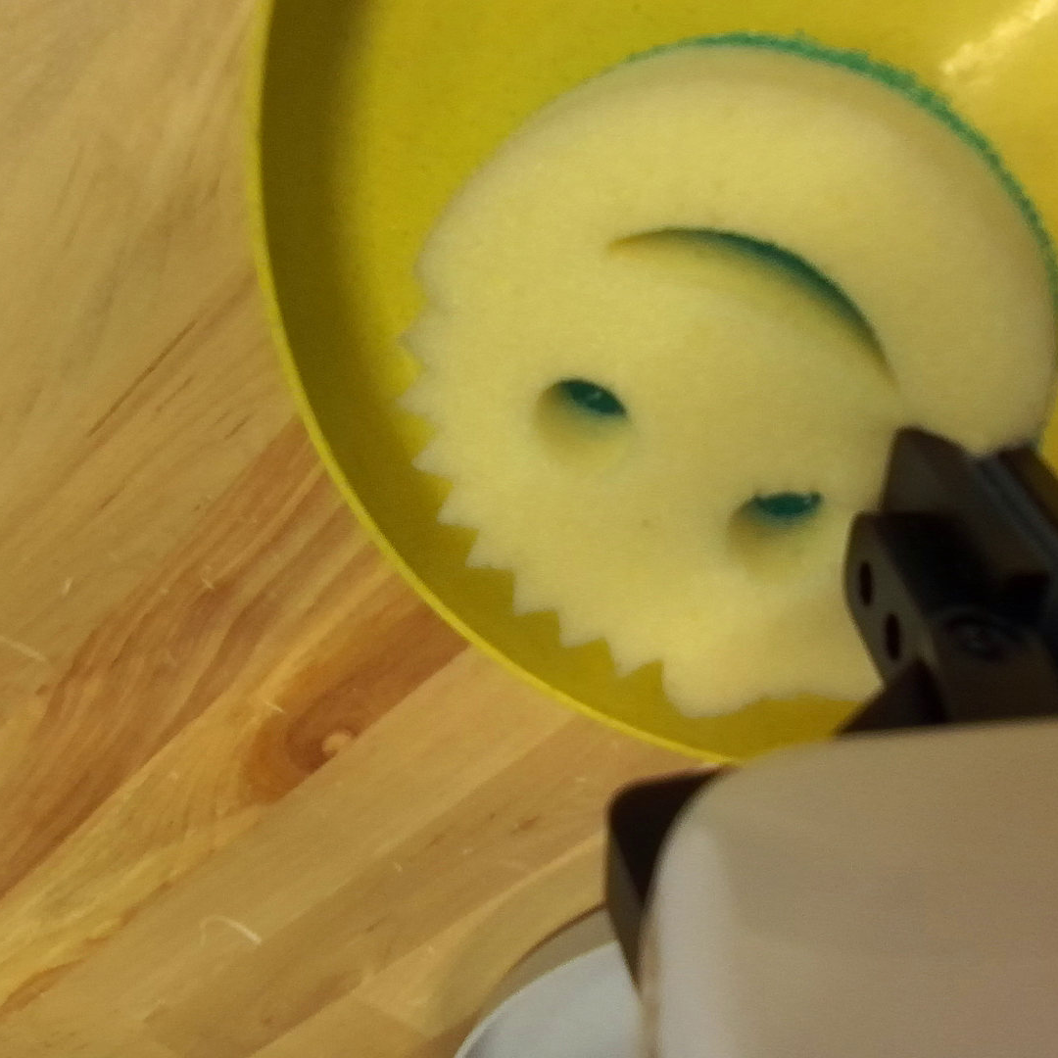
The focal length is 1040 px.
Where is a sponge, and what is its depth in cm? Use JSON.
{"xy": [743, 284], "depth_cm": 13.9}
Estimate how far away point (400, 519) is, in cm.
21.2
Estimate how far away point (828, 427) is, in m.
0.15
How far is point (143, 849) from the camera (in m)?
0.31
